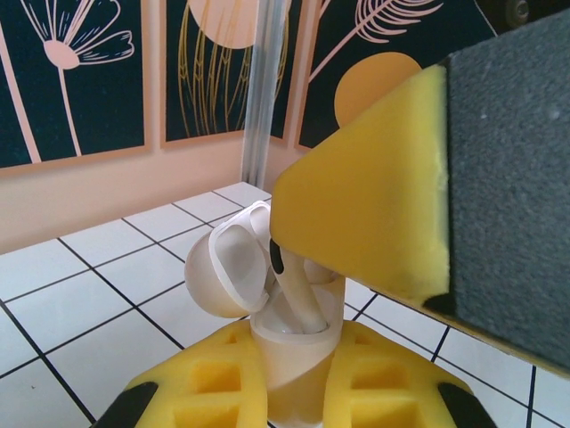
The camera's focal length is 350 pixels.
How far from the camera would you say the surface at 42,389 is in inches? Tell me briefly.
Looks like 12.2 inches.
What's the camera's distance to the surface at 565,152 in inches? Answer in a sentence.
The depth is 1.6 inches.
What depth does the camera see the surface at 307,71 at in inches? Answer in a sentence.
Its depth is about 27.5 inches.
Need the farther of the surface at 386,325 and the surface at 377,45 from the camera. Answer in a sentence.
That would be the surface at 377,45.
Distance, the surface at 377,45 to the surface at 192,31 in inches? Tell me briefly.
Around 12.4 inches, point to point.
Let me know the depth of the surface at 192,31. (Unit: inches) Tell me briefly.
About 23.0 inches.
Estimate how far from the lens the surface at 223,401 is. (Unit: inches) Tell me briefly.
About 2.3 inches.
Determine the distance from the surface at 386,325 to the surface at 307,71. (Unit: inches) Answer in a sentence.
My estimate is 19.7 inches.
